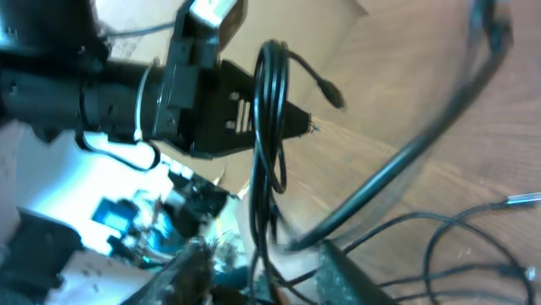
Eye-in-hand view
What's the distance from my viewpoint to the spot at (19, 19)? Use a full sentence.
The z-distance from the camera to the spot at (19, 19) is 14.4 cm.
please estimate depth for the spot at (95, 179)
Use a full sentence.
The distance from the camera to the spot at (95, 179) is 299.0 cm.
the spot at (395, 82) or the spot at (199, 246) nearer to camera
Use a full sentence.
In the comparison between the spot at (395, 82) and the spot at (199, 246), the closer to the camera is the spot at (199, 246).
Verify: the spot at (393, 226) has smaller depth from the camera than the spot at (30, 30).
No.
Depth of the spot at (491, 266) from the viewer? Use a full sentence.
Relative to the camera, the spot at (491, 266) sits at a depth of 28.7 cm.
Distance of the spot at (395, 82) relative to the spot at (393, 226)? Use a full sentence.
The distance separating the spot at (393, 226) and the spot at (395, 82) is roughly 32.2 cm.
